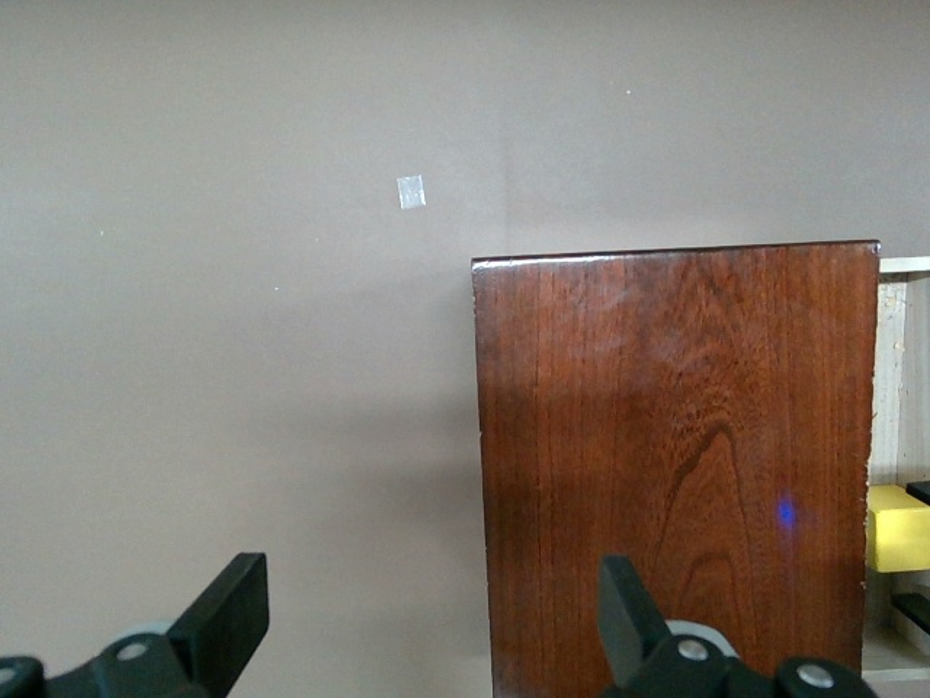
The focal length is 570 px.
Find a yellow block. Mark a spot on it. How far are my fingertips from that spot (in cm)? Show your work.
Where the fingertips would meet: at (434, 568), depth ≈ 16.4 cm
Yellow block: at (898, 516), depth ≈ 41.4 cm
Ahead = object depth − fingertip depth = 41.4 − 16.4 = 25.0 cm
Right of the fingertips ≈ 32.9 cm
Down from the fingertips ≈ 5.8 cm
Distance = √(ahead² + right² + down²) = √(25.0² + 32.9² + 5.8²) = 41.7 cm
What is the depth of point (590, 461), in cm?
36.9
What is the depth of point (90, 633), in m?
0.620
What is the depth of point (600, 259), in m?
0.352
